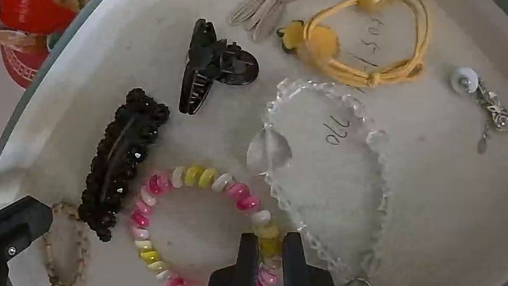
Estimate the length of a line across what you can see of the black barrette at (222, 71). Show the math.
True size ~ 2.9 cm
Endpoints: (186, 65), (255, 78)
Size in pixels = sqrt((255 - 186)**2 + (78 - 65)**2) = 70 px
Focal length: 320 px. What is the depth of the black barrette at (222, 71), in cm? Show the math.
Depth = focal length * true size / size in pixels = 320 * 2.9 / 70 = 13.3 cm
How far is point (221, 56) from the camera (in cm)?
12.4
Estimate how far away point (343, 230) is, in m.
0.121
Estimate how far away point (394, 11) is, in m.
0.116
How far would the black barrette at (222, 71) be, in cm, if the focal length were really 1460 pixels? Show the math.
Depth = focal length * true size / size in pixels = 1460 * 2.9 / 70 = 60.5 cm
